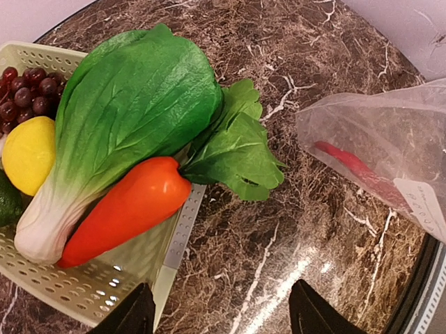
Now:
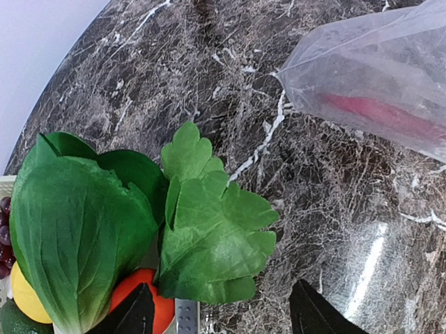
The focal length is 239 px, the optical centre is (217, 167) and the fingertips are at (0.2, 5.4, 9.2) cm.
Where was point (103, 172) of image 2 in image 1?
[207, 66]
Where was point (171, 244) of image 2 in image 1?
[219, 140]
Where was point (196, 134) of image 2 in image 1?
[251, 85]
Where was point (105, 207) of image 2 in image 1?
[194, 88]
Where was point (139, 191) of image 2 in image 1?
[220, 93]
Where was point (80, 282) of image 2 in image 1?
[126, 139]
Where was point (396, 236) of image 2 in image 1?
[337, 222]
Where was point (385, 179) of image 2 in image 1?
[339, 179]
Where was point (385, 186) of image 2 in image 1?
[337, 183]
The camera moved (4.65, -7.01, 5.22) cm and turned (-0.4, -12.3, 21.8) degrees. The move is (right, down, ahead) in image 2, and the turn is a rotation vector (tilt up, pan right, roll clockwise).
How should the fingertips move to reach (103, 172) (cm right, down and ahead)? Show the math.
In image 1: (207, 66)
Lens distortion: significant, but it mostly cancels in the depth
Corrected for the turn = (207, 66) rotated by (0.4, 12.3, -21.8) degrees = (220, 66)
Parallax in x = 220 - 103 = 117 px
Pixels from centre = 220 - 217 = 3 px
Depth = (focal length · move right - pixels from centre · move ahead) / parallax = (239 · 4.65 - 3 · 5.22) / 117 = (1111.35 - 15.66) / 117 = 1095.69 / 117 = 9.4 cm
Right of the camera ≈ -4.8 cm
Down from the camera ≈ 0.2 cm
Offset = (right, down, depth) - fingertips = (-4.8, 0.2, 9.4) - (0.2, 5.4, 9.2) = (-5.0, -5.2, 0.2) cm
Between the fingers? no
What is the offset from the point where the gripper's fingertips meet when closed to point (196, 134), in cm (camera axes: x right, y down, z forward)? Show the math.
In image 1: (251, 85)
Lens distortion: too large to triangulate
Estimated depth ≈ 12.8 cm
Right of the camera = (x - centre x) · depth / focal length = (196 - 217) · 12.8 / 239 = -1.1 cm
Down from the camera = (y - centre y) · depth / focal length = (134 - 167) · 12.8 / 239 = -1.8 cm
Offset = (right, down, depth) - fingertips = (-1.1, -1.8, 12.8) - (0.2, 5.4, 9.2) = (-1.3, -7.2, 3.6) cm
Between the fingers? no
